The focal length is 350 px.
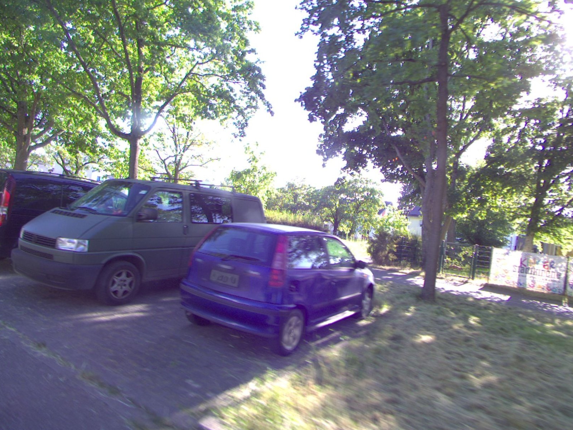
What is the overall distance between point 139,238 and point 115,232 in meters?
0.40

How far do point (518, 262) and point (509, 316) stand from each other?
25.6 ft

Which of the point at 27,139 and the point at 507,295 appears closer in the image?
the point at 507,295

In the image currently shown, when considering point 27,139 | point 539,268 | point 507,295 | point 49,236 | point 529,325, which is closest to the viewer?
point 49,236

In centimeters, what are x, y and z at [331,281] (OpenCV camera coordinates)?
(61, 86, 473)

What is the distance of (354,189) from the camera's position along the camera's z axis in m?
57.1

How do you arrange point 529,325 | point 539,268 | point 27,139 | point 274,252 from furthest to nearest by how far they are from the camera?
point 27,139 > point 539,268 > point 529,325 > point 274,252

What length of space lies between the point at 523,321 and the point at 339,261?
15.8 feet

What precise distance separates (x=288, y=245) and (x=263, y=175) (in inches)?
632

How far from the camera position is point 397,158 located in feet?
64.5

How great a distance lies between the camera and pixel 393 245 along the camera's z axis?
16189 mm

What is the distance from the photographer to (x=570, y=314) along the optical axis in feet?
29.9

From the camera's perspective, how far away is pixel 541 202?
14147 mm

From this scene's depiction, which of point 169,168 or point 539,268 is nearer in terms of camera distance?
point 539,268

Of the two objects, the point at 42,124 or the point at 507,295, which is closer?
the point at 507,295

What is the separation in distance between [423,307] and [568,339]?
2432mm

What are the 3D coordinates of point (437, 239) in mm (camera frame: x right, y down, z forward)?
(3461, 534, 7964)

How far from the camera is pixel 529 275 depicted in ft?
44.4

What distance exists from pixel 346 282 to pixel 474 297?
5869 mm

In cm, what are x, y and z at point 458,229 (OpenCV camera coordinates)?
(1498, 120, 3028)

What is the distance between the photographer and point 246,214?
772cm

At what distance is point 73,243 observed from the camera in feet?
16.1

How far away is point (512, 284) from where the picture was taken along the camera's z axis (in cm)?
1375
